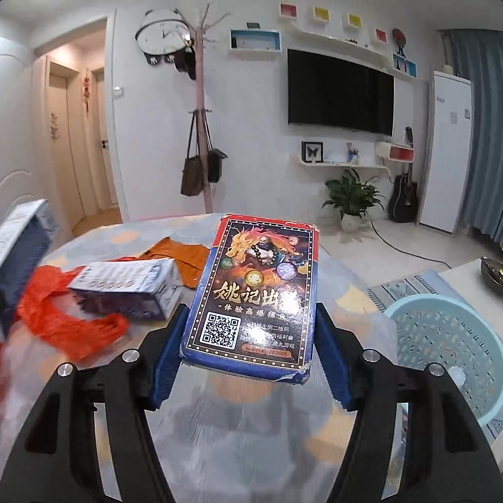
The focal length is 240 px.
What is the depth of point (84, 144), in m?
2.279
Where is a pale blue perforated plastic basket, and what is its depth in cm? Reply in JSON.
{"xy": [438, 329], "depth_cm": 33.5}
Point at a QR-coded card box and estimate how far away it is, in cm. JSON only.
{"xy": [251, 320], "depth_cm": 10.6}
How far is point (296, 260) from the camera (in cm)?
12.6
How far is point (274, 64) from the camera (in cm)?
134.6
